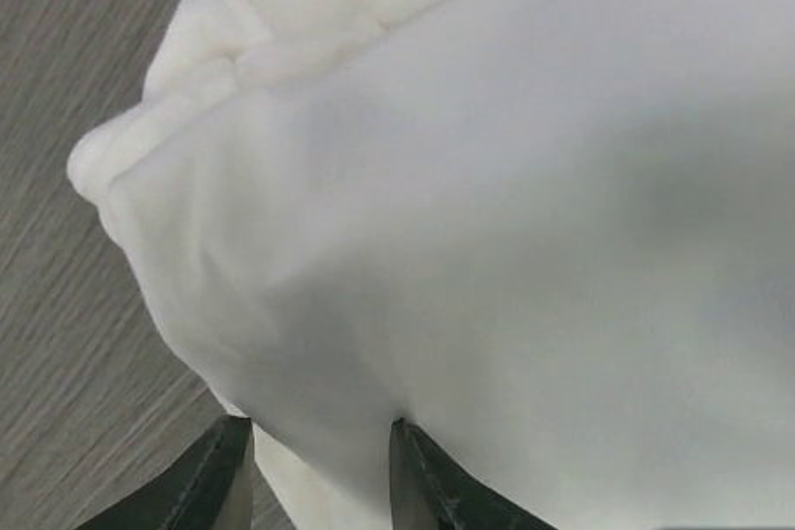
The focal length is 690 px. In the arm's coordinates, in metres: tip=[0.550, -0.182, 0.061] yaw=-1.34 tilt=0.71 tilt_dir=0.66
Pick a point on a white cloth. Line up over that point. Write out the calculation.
White cloth: pixel (550, 206)
Going straight down, the gripper lands at: (338, 417)
Error right in the picture ≈ 0.044 m
Error up in the picture ≈ 0.048 m
Picture right, in the arm's axes = (cos(yaw), sin(yaw)) = (cos(-1.34), sin(-1.34)) = (0.229, -0.973)
Picture up, in the arm's axes = (-sin(yaw), cos(yaw)) = (0.973, 0.229)
Move = error right × picture right + error up × picture up = 0.044 × (0.229, -0.973) + 0.048 × (0.973, 0.229) = (0.057, -0.032) m
Target = tip + move = (0.550, -0.182) + (0.057, -0.032) = (0.607, -0.214) m
Length of the move = √(0.057² + (-0.032)²) = 0.065 m
Lined up before the move (within 0.02 m)? 0.065 ≥ 0.02, so no
